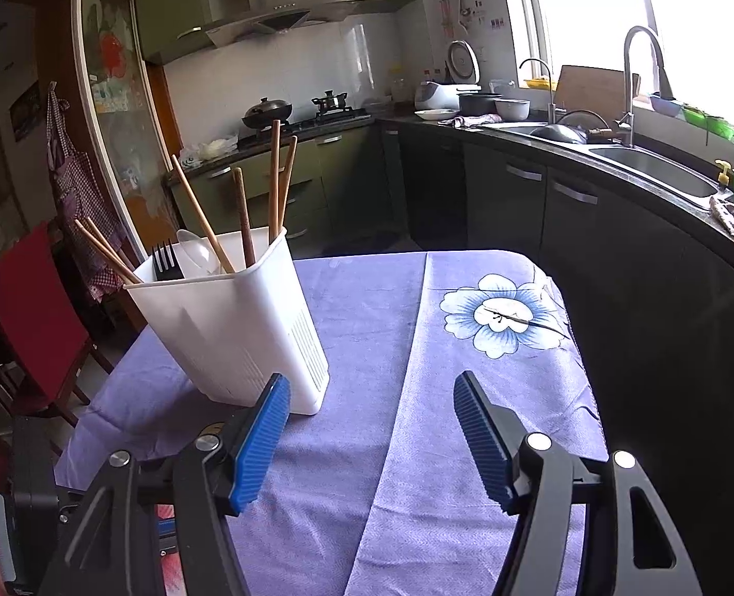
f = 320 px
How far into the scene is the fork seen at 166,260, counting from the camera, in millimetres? 243
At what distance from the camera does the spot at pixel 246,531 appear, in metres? 0.184
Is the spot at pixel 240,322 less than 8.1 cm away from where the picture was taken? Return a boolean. False
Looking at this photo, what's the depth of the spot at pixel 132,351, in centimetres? 39.4
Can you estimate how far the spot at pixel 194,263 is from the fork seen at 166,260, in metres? 0.034
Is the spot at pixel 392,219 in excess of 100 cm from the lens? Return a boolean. True
